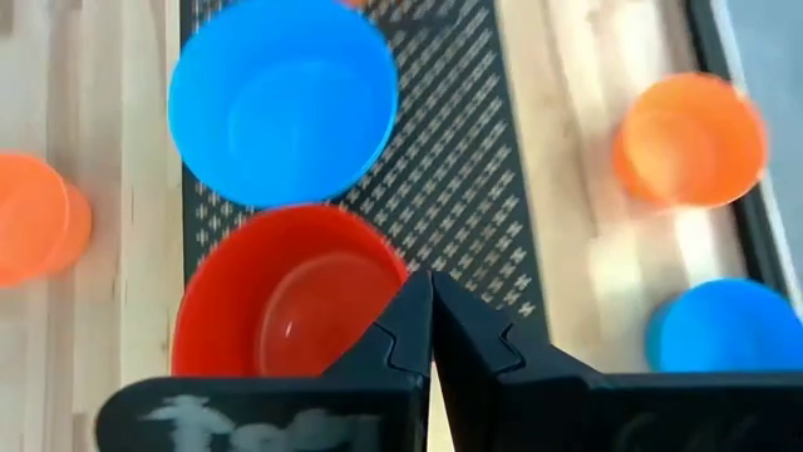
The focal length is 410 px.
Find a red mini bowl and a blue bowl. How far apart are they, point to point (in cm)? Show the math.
Red mini bowl: at (296, 283), depth ≈ 23.4 cm
Blue bowl: at (282, 106), depth ≈ 25.2 cm
Offset in the image plane ≈ 10.7 cm
Depth offset = 25.2 − 23.4 = 1.8 cm
Distance = √(offset in the image plane² + depth offset²) = √(10.7² + 1.8²) = 10.9 cm
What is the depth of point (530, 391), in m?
0.052
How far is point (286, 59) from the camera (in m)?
0.248
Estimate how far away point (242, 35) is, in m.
0.231
